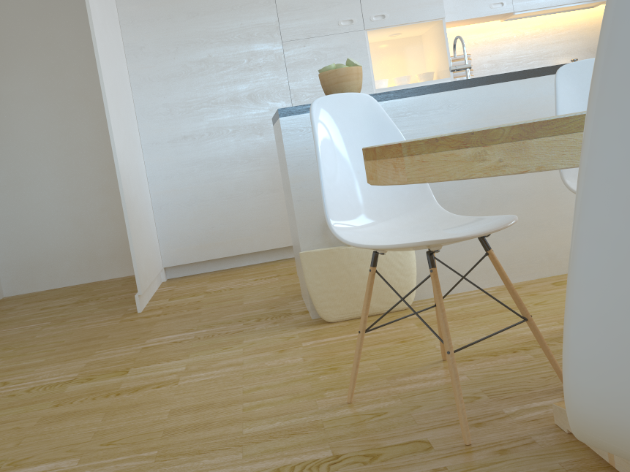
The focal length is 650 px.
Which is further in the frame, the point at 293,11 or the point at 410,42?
the point at 410,42

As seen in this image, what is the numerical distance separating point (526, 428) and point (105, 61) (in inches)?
121

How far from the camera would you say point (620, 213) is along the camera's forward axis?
15.1 inches

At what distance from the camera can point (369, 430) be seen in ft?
5.61

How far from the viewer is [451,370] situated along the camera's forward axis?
5.23ft

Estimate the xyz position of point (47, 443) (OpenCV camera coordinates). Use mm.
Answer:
(-804, 624, 1954)

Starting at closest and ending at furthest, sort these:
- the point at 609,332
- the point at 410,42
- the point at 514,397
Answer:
the point at 609,332, the point at 514,397, the point at 410,42

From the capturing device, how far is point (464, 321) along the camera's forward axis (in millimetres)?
2532

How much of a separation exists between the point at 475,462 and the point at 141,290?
258cm

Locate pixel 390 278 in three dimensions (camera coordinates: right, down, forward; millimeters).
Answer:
(321, 182, 2796)

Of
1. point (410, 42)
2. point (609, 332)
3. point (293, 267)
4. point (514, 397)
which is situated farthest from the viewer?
point (410, 42)

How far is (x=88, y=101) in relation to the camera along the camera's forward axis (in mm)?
5004

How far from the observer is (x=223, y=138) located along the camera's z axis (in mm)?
4558

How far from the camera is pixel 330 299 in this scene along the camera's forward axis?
9.13 ft

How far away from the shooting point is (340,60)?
4588 mm

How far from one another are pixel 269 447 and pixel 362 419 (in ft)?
0.87

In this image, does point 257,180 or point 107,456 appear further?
point 257,180

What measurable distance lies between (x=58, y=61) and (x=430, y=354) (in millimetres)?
4029

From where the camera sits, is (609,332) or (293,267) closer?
(609,332)

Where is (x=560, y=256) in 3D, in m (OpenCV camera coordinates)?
(1.12, 0.09, 3.02)

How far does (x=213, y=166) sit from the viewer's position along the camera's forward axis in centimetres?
457

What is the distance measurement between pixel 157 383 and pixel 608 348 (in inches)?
84.1

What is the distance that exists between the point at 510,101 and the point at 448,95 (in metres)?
0.29
